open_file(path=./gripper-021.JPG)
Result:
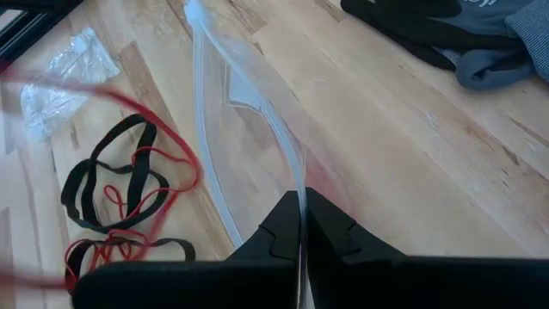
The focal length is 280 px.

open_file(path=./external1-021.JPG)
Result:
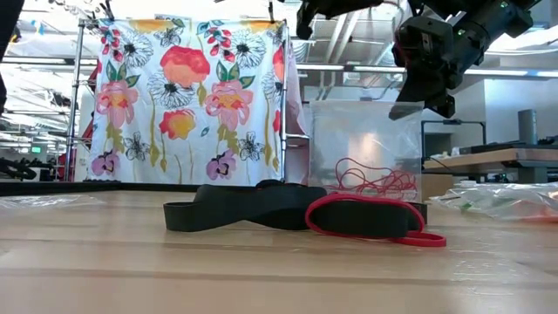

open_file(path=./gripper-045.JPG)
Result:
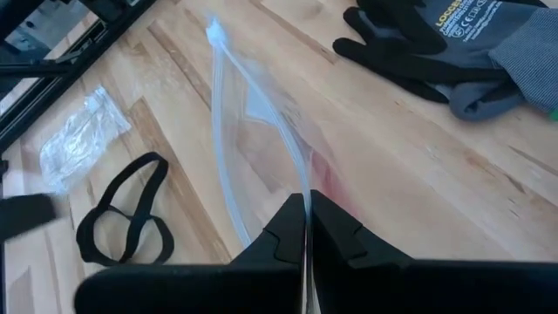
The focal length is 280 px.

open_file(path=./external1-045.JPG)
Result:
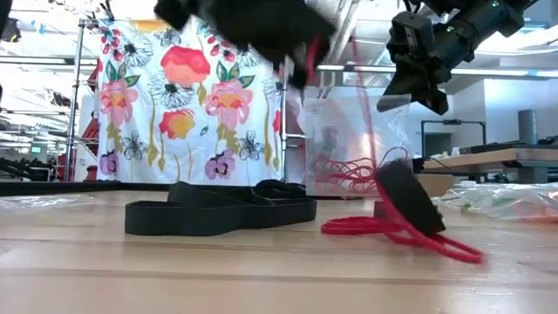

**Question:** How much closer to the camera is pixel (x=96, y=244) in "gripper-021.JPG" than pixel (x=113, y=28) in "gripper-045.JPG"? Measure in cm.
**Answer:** 22.6 cm

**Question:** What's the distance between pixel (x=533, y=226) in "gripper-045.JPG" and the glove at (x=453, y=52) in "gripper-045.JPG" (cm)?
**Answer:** 15.0 cm

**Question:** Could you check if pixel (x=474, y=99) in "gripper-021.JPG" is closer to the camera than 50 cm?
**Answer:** yes

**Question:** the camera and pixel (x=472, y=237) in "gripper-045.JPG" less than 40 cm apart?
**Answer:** yes

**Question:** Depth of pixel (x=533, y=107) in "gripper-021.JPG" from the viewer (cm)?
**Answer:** 20.6 cm

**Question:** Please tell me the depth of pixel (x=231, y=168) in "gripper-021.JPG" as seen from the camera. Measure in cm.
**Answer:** 27.6 cm

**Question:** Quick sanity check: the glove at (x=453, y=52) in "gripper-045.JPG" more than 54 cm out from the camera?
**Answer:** no

